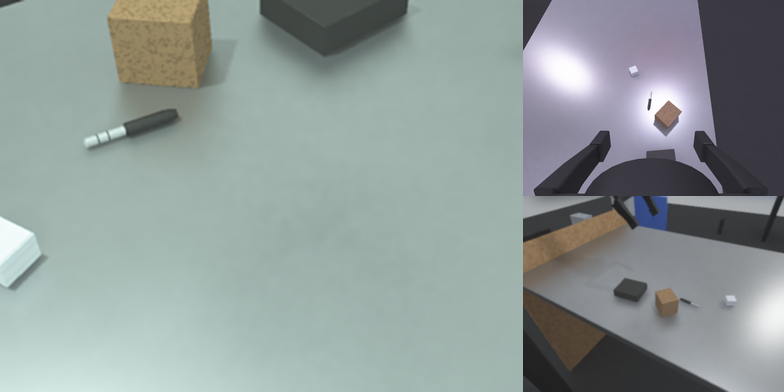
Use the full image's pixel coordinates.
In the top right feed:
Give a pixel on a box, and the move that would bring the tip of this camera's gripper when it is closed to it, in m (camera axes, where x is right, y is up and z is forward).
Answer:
(667, 114), offset (0.042, 0.000, 0.208)

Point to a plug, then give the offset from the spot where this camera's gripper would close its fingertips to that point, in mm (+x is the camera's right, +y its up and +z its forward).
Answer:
(650, 101), offset (-11, 36, 275)

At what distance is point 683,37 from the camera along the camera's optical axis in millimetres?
538

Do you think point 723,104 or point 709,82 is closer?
point 723,104

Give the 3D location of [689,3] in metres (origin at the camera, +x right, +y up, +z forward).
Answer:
(0.186, 0.483, 0.623)

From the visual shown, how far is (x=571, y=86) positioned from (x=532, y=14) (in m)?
2.27

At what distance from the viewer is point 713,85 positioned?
130.5cm

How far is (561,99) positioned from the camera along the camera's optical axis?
433 millimetres

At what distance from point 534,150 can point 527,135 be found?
5.8 cm

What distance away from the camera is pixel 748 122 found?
1.15 m

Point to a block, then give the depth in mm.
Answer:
[634, 70], 450 mm

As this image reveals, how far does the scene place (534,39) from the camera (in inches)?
21.34

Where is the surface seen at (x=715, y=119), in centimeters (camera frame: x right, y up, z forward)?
(60.0, -20.6, 116.8)

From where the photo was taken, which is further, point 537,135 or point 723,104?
point 723,104

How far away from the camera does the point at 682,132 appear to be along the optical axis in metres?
0.39

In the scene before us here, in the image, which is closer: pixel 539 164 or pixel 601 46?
pixel 539 164

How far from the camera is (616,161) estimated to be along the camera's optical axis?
1.176ft

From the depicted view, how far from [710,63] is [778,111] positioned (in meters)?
0.80

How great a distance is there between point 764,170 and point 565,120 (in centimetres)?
145.4

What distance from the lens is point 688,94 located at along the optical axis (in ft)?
1.43
